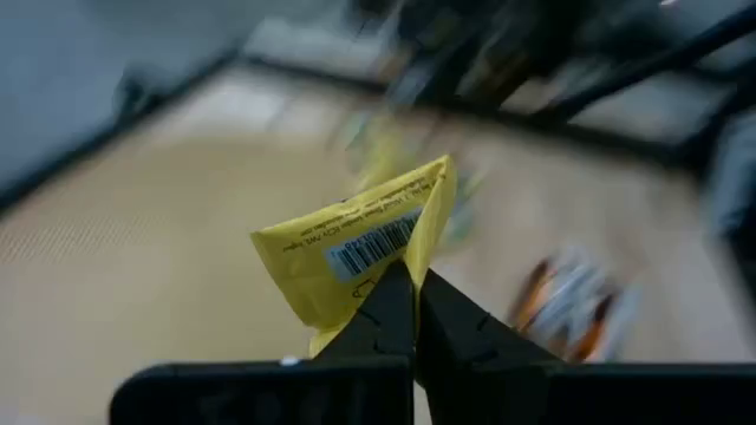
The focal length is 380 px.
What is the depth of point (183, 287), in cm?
33.3
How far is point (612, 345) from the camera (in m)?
0.33
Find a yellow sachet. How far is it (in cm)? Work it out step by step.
Pixel: (326, 252)
Endpoints: (284, 293), (452, 209)
Apparent size = sqrt((452 - 284)^2 + (293 - 209)^2) = 188 px
Real size ≈ 5.4 cm
Distance = focal length * real size / apparent size = 380 * 5.4 / 188 = 10.9 cm
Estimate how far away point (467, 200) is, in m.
0.45
